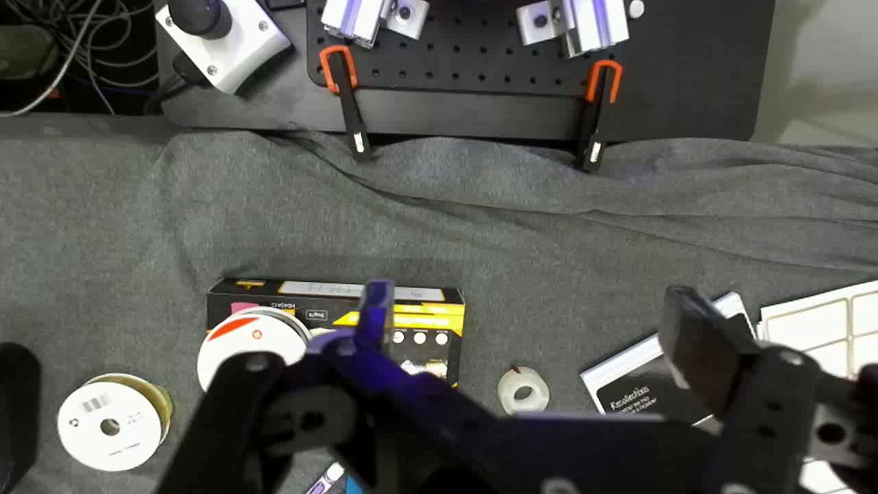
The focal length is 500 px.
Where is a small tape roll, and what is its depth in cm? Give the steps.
Position in the image: (519, 379)
Edge pixels: (498, 393), (547, 386)
Apparent span = √((547 - 498)² + (393 - 386)²) = 49 px
Actual span ≈ 5.5 cm
Depth = focal length · actual span / apparent span = 500 · 5.5 / 49 = 56.1 cm
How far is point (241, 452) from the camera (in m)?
0.085
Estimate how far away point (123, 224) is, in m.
0.505
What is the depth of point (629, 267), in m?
0.554
